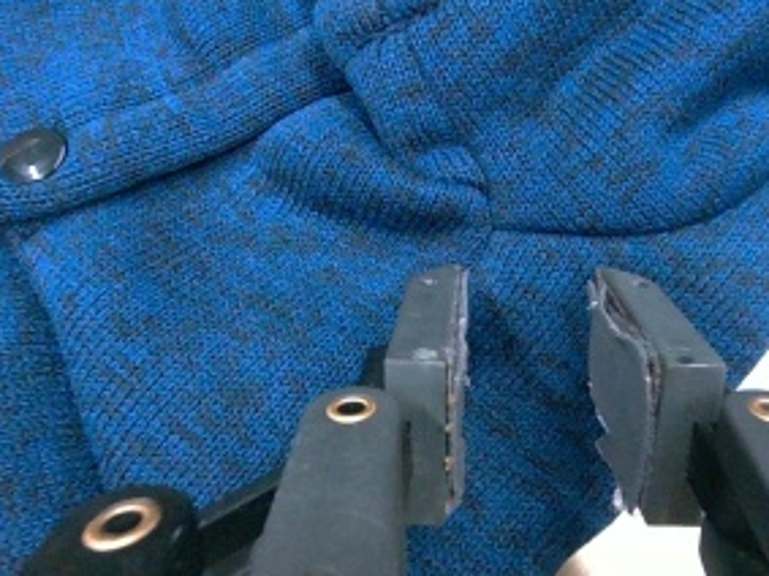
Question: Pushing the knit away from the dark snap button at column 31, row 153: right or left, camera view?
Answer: Right.

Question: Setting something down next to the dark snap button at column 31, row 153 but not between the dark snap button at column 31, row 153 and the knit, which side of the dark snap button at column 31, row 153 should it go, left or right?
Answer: Left.

